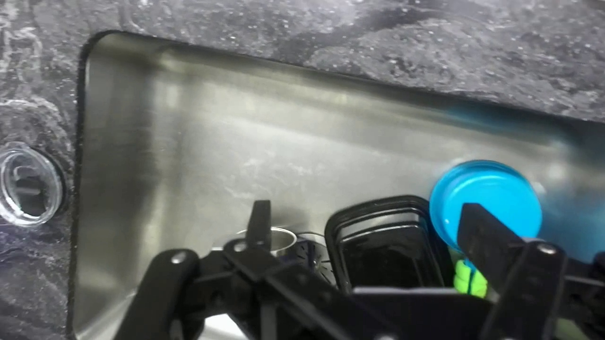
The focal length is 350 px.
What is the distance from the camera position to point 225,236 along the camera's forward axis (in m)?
0.488

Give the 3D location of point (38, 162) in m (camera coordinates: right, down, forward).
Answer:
(-0.292, -0.010, 0.384)

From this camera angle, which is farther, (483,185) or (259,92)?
(259,92)

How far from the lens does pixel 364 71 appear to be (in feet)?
0.909

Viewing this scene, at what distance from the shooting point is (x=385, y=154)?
42.2 cm

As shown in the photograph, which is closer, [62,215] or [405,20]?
[405,20]

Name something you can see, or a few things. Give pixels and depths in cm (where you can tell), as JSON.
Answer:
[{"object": "drain", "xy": [325, 264], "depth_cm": 46.7}, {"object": "clear lid", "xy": [29, 185]}]

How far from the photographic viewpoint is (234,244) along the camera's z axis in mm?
115

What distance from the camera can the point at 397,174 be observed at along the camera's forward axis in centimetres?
42.5

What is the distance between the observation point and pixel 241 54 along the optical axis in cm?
29.2

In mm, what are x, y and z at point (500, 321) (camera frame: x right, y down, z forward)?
(43, 32, 75)

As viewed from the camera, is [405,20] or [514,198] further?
[514,198]

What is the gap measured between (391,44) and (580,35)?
13.4 centimetres

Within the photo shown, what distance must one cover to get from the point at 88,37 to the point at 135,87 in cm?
7.8

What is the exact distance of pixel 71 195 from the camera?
1.283 ft

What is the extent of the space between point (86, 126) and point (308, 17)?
0.268 meters

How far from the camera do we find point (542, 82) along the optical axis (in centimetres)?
26.2

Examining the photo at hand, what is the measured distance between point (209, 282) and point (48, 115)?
14.53 inches
